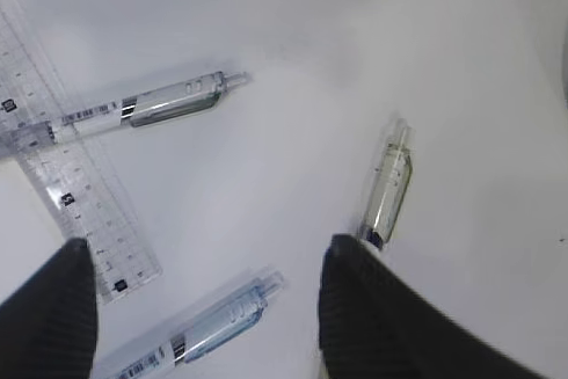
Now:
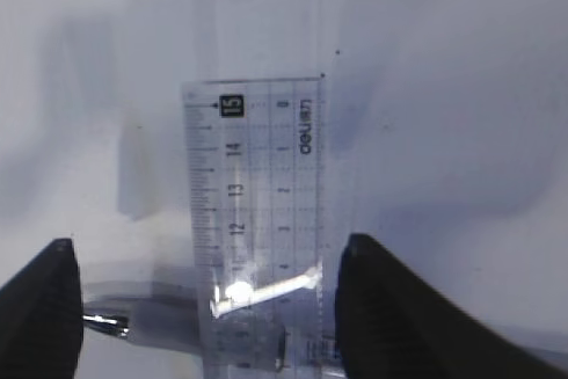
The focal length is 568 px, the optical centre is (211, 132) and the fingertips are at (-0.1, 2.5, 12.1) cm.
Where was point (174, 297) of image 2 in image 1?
out of view
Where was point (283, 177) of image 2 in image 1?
out of view
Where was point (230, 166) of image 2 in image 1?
out of view
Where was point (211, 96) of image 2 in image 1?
out of view
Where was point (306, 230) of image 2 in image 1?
[17, 48]
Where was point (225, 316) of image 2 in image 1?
[6, 119]
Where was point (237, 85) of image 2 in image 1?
out of view
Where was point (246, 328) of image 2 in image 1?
[21, 120]
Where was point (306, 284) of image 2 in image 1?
[36, 80]
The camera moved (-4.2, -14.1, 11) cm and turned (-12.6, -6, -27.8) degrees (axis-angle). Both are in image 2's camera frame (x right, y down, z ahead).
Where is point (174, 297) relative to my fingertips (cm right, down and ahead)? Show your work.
Match in image 1: out of view, so can't triangulate
Depth by eye ≈ 15.5 cm
Right of the camera = (x − centre x) × depth / focal length = (174 − 211) × 15.5 / 568 = -1.0 cm
Down from the camera = (y − centre y) × depth / focal length = (297 − 132) × 15.5 / 568 = 4.5 cm
Offset = (right, down, depth) − fingertips = (-1.0, 4.5, 15.5) − (-0.1, 2.5, 12.1) = (-0.9, 2.0, 3.4) cm
Between the fingers? no
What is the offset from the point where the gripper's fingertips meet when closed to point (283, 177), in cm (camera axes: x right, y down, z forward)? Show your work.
Match in image 1: out of view, so can't triangulate
Depth by eye ≈ 12.5 cm
Right of the camera = (x − centre x) × depth / focal length = (283 − 211) × 12.5 / 568 = 1.6 cm
Down from the camera = (y − centre y) × depth / focal length = (177 − 132) × 12.5 / 568 = 1.0 cm
Offset = (right, down, depth) − fingertips = (1.6, 1.0, 12.5) − (-0.1, 2.5, 12.1) = (1.7, -1.5, 0.4) cm
Between the fingers? maybe
